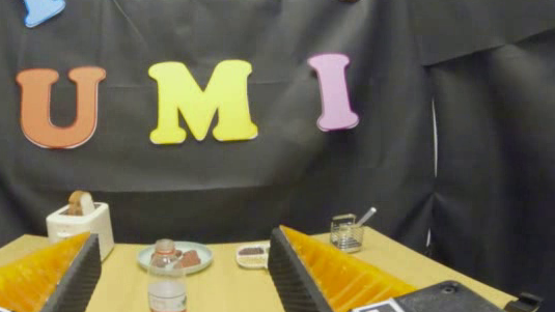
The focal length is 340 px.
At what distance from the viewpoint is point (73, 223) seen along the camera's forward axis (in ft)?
2.218

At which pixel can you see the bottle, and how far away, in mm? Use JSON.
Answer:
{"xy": [166, 289], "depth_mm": 463}

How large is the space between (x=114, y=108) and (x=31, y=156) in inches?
13.28

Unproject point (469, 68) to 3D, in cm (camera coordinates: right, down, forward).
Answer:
(74.2, -31.9, 108.8)

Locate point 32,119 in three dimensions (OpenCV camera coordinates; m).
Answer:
(-0.772, -0.112, 0.876)

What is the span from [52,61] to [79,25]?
6.88 inches

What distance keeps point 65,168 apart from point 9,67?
46.1cm

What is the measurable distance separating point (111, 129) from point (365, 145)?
0.882m

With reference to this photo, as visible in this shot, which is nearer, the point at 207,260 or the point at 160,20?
the point at 207,260

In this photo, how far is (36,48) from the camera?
0.875m

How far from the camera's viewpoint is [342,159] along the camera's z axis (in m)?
1.201

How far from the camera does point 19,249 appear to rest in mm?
739

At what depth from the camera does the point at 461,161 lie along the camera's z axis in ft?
3.859

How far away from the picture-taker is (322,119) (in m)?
1.169

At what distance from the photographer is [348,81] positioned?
3.949 feet

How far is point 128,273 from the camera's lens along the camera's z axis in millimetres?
706

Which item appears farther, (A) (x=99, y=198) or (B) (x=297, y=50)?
(B) (x=297, y=50)
